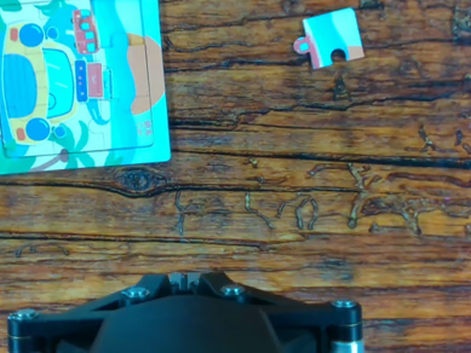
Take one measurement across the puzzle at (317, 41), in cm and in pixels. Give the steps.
True size ≈ 5.1 cm
Opposite edges: (295, 47), (358, 32)
Size in pixels = sqrt((358 - 295)^2 + (47 - 32)^2) = 65 px
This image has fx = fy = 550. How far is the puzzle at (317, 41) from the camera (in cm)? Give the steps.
Depth = focal length * true size / size in pixels = 550 * 5.1 / 65 = 43.2 cm
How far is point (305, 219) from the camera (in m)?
0.445
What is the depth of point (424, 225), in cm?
44.2
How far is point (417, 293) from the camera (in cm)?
44.4
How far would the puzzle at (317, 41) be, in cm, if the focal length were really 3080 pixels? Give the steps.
Depth = focal length * true size / size in pixels = 3080 * 5.1 / 65 = 241.7 cm
